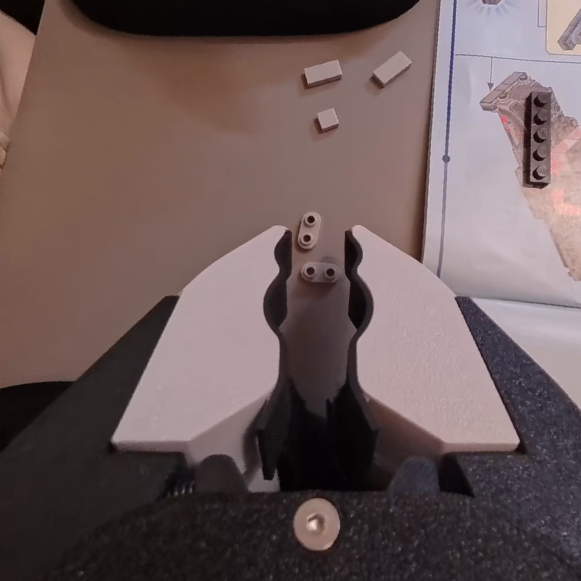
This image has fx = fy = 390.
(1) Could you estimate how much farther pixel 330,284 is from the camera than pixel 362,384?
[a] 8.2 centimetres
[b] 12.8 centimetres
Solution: a
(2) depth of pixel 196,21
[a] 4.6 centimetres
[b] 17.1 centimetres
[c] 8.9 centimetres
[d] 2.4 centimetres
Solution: b
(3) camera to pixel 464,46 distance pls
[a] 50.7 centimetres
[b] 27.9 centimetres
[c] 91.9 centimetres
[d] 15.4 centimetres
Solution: d
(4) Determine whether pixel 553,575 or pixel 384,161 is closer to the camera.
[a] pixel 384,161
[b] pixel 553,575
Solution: b
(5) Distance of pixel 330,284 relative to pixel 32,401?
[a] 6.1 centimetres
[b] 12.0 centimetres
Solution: b
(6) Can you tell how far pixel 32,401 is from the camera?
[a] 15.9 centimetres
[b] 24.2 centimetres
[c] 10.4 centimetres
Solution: a
